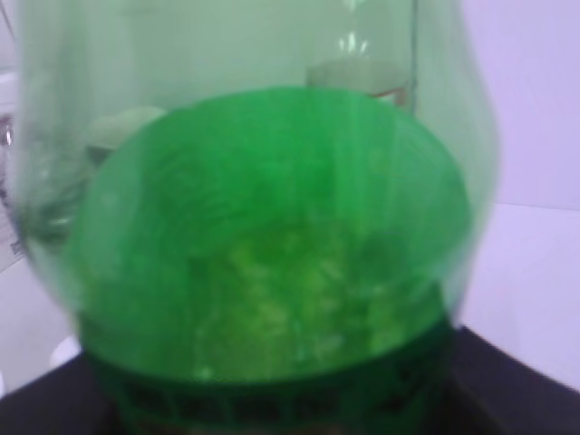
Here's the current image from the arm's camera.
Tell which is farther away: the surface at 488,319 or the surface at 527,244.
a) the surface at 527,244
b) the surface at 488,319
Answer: a
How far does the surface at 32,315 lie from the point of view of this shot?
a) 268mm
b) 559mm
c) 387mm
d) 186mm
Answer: a
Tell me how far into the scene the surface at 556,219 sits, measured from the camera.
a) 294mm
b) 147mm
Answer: a
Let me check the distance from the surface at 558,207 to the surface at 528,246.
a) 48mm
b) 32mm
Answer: a
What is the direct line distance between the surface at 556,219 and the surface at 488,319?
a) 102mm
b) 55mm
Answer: a
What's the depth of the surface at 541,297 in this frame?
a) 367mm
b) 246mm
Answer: b
